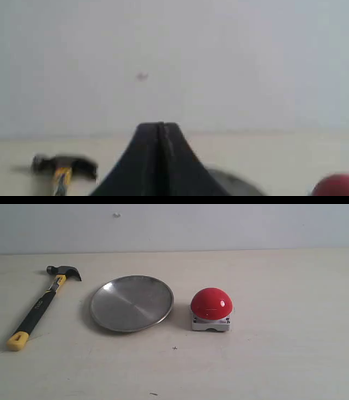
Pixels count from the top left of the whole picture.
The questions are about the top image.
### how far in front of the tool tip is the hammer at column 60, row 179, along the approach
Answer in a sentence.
The approach depth from the fingertips to the hammer at column 60, row 179 is about 0.312 meters.

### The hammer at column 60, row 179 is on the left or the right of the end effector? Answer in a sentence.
To line up with the hammer at column 60, row 179, the gripper must shift left.

